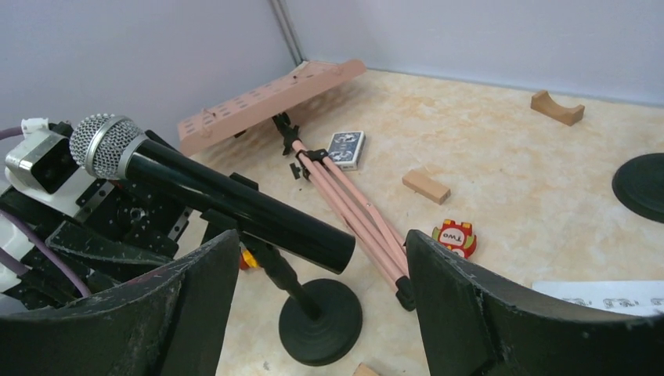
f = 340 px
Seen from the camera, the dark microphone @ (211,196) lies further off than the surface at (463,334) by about 17 centimeters.
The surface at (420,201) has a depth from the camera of 52 centimeters.
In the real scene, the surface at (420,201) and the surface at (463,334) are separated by 44 centimeters, point to point.
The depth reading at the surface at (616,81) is 54 centimeters.
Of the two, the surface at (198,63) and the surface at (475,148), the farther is the surface at (198,63).
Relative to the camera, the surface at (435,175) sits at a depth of 54 centimeters.
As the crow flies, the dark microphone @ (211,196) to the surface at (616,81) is 65 centimeters.
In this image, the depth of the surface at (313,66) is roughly 89 centimeters.
